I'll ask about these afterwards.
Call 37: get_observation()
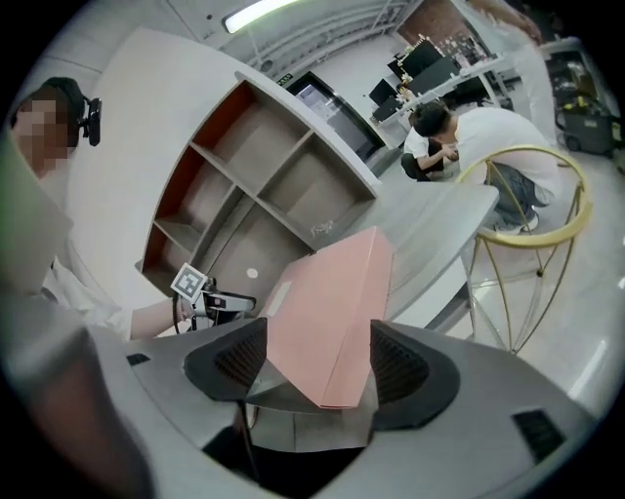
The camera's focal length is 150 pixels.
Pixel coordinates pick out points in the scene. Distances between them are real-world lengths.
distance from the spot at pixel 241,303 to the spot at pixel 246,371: 27.9 centimetres
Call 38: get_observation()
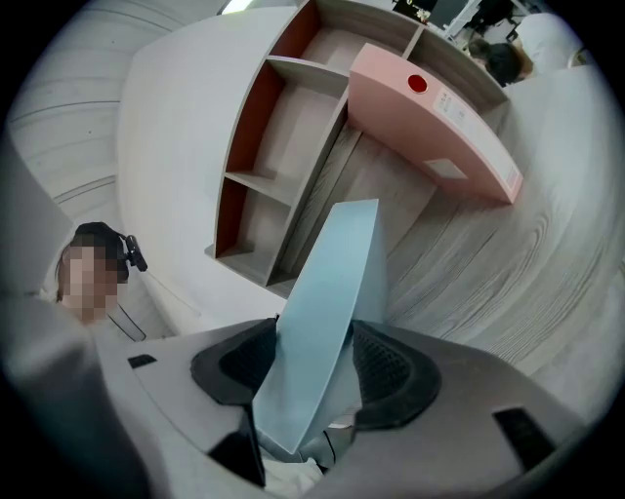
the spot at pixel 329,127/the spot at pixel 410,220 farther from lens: the spot at pixel 410,220
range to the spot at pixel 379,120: 20.6 centimetres
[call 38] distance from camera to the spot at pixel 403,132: 20.1 centimetres
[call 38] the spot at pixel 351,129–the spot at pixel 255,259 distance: 55.4 centimetres
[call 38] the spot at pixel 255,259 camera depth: 57.2 centimetres
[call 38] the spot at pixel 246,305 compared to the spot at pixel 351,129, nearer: the spot at pixel 351,129
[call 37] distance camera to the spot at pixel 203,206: 49.8 centimetres
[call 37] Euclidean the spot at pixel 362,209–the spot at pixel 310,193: 19.8 centimetres
